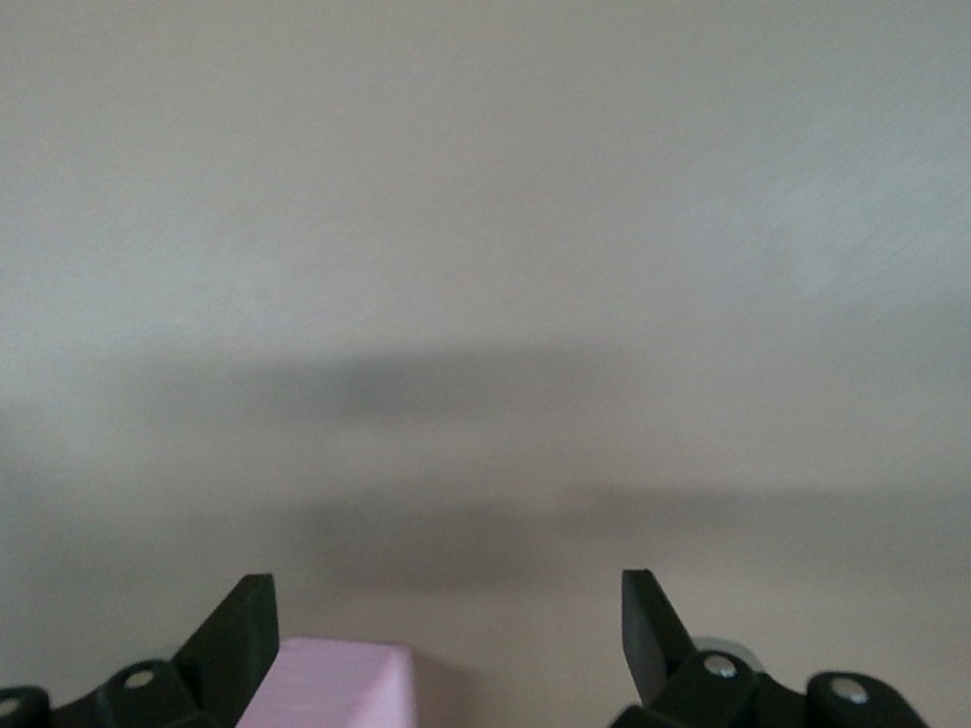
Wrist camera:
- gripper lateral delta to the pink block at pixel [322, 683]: left by 2.4in
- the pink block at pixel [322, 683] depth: 10.0in
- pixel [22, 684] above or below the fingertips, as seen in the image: below
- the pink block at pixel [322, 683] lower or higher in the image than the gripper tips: lower
